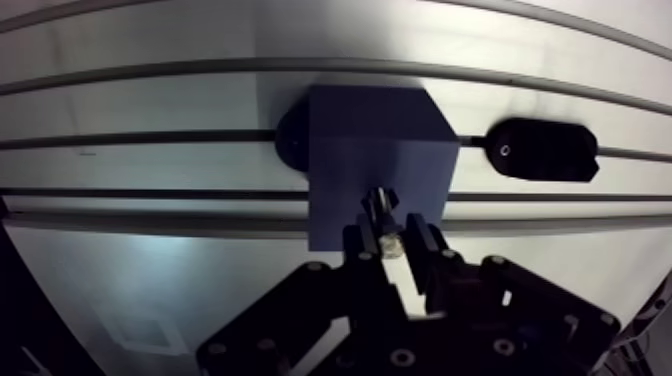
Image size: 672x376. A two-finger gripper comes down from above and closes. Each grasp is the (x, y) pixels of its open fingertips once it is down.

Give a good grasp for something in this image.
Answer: [[545, 188], [585, 104]]

